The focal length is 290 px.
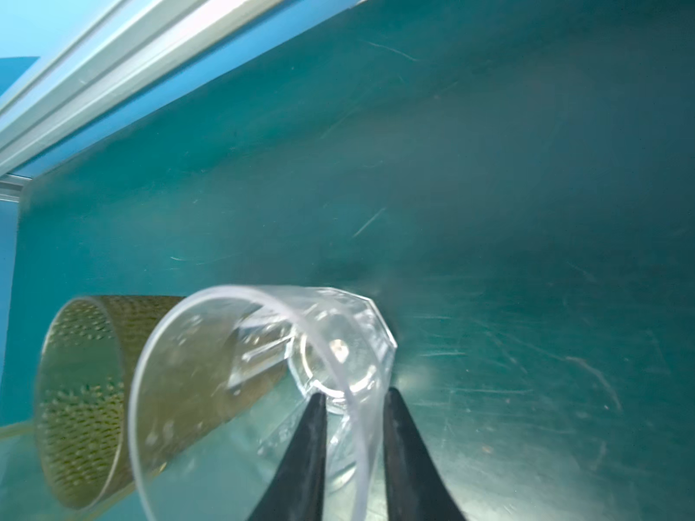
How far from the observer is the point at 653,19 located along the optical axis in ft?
0.375

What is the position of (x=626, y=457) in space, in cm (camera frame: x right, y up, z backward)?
(10.8, -7.1, -11.7)

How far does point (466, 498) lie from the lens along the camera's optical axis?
14.3cm

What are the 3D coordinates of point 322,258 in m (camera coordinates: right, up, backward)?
(-0.015, 0.002, -0.186)

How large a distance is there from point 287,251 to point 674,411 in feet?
0.635

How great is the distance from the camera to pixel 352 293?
0.175 metres

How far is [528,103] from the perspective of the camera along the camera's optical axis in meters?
0.135

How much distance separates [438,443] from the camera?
0.492 feet

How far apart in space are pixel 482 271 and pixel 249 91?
212 mm

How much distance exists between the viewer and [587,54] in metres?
0.124

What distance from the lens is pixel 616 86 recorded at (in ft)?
0.393

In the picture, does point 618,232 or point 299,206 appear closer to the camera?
point 618,232

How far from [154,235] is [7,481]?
39.0 cm

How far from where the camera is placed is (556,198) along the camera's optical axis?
129 millimetres

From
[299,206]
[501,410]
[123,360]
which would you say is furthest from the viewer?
[299,206]

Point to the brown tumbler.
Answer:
[78,406]

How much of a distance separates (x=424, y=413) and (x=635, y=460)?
80mm

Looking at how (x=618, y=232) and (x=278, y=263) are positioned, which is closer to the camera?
(x=618, y=232)

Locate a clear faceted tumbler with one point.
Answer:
(336, 351)
